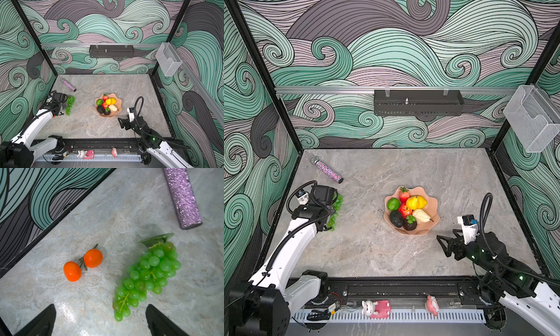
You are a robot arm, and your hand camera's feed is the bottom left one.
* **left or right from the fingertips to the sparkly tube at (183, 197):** Right
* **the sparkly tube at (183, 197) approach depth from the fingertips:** 19.7 cm
